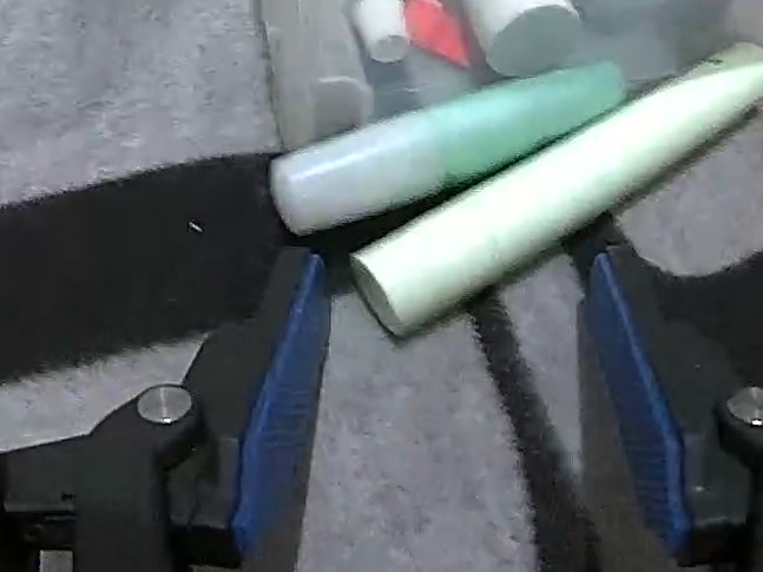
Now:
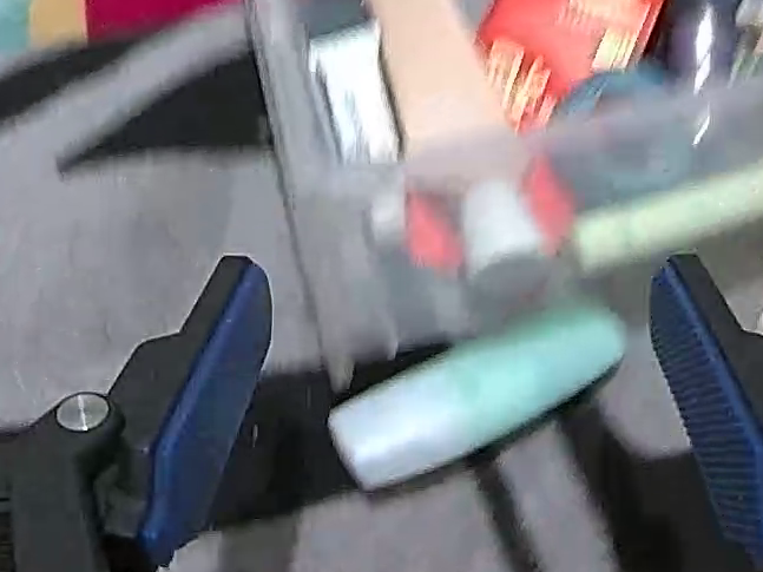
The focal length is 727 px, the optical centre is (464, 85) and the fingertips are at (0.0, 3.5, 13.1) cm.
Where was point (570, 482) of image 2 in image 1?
[576, 309]
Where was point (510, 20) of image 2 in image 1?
out of view
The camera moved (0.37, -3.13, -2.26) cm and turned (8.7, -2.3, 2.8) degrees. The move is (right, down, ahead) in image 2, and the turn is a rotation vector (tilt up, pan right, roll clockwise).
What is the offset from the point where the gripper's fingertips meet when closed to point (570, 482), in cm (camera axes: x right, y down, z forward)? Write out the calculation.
Same point in image 1: (576, 309)
Lens distortion: too large to triangulate
Depth ≈ 14.7 cm
Right of the camera ≈ 2.4 cm
Down from the camera ≈ 9.1 cm
Offset = (right, down, depth) − fingertips = (2.4, 9.1, 14.7) − (0.0, 3.5, 13.1) = (2.4, 5.6, 1.6) cm
Is that point where the fingertips would close? no
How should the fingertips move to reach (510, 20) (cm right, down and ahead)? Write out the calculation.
Same point in image 1: out of view, so can't triangulate
Depth ≈ 23.9 cm
Right of the camera = (x − centre x) × depth / focal length = (510 − 464) × 23.9 / 727 = 1.5 cm
Down from the camera = (y − centre y) × depth / focal length = (20 − 85) × 23.9 / 727 = -2.1 cm
Offset = (right, down, depth) − fingertips = (1.5, -2.1, 23.9) − (0.0, 3.5, 13.1) = (1.5, -5.6, 10.8) cm
Is that point where the fingertips would close? no
